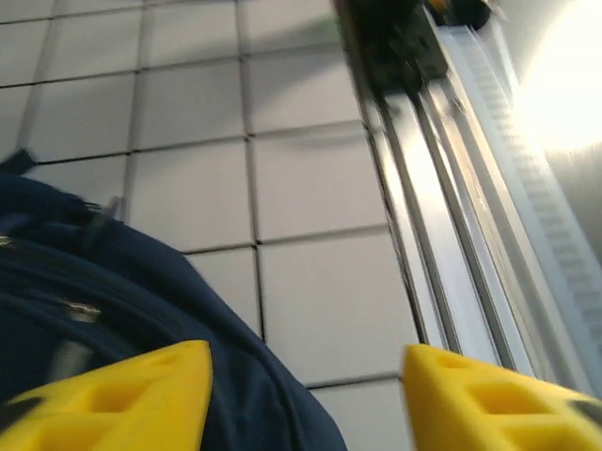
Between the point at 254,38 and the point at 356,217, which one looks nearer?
the point at 356,217

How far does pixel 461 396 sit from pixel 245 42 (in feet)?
1.241

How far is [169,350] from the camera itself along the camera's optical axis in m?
0.085

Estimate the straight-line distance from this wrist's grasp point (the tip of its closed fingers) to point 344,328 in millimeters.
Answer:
153

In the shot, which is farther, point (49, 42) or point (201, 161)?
point (49, 42)

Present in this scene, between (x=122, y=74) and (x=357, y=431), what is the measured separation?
364 millimetres

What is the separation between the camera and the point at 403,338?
23.6 cm

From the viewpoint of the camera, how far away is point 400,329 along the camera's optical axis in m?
0.239

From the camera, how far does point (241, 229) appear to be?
276mm

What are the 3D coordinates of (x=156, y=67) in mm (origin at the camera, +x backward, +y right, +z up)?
(-358, -138, 155)

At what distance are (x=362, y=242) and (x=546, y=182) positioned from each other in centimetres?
15.3

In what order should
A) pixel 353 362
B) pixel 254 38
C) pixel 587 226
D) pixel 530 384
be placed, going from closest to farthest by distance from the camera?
pixel 530 384, pixel 353 362, pixel 587 226, pixel 254 38

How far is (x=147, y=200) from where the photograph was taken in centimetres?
29.0

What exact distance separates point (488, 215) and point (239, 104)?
22.5 centimetres

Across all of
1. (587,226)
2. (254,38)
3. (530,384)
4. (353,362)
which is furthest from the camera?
(254,38)

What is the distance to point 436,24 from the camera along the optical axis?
0.366 metres

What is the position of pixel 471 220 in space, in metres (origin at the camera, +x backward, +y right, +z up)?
(-0.272, 0.127, 0.005)

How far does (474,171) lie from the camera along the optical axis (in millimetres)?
290

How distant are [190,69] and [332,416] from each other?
32.1 centimetres

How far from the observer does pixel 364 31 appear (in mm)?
358

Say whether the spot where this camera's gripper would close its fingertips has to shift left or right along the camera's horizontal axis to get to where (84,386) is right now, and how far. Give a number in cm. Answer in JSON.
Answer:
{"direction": "left", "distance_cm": 4.2}

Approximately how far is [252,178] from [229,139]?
0.045 m

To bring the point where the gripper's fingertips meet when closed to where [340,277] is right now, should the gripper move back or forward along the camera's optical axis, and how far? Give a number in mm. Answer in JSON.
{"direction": "forward", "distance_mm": 162}

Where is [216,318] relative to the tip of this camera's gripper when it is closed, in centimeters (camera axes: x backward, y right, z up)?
(-10.5, -4.5, -1.4)

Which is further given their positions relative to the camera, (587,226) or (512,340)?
(587,226)

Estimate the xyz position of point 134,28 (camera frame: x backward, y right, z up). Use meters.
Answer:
(-0.385, -0.172, 0.208)

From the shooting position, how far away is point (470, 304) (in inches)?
9.58
